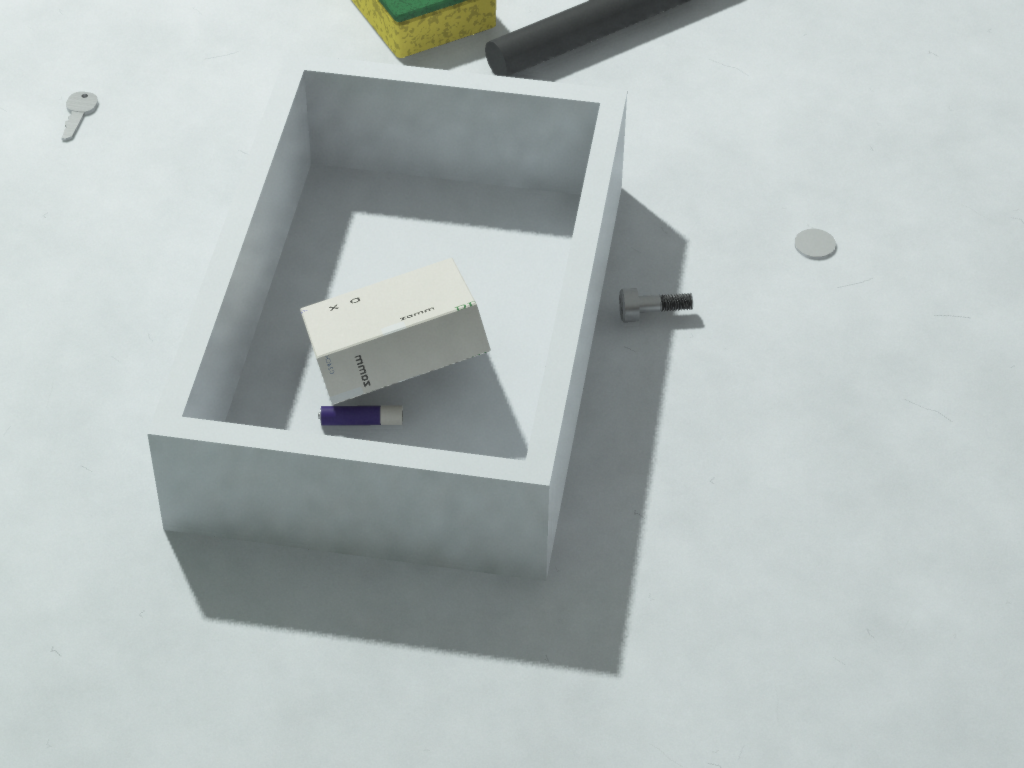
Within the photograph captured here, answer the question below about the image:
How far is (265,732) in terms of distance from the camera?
1075mm

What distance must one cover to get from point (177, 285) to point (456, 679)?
31.7 centimetres

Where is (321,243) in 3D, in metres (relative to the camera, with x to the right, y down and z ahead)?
(-0.110, -0.081, 1.300)

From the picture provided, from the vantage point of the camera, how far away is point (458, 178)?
4.385 feet

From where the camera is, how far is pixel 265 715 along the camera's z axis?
3.548 ft

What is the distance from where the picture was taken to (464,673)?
1099mm

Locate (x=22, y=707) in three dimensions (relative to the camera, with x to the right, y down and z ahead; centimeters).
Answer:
(-23.6, 15.6, 108.3)

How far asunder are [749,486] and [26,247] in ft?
1.456

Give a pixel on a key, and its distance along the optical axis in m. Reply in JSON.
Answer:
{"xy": [78, 111], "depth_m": 1.378}

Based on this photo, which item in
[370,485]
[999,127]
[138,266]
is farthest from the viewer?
[999,127]

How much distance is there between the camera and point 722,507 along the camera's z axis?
1172 mm

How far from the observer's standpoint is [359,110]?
51.57 inches

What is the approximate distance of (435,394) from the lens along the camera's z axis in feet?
4.004

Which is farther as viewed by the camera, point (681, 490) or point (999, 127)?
point (999, 127)

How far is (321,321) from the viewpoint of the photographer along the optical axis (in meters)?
1.204

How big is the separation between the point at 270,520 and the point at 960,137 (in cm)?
51.1

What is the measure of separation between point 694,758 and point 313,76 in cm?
46.9

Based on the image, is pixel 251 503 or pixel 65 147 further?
pixel 65 147

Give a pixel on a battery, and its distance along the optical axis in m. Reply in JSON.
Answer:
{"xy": [361, 415], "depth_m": 1.197}
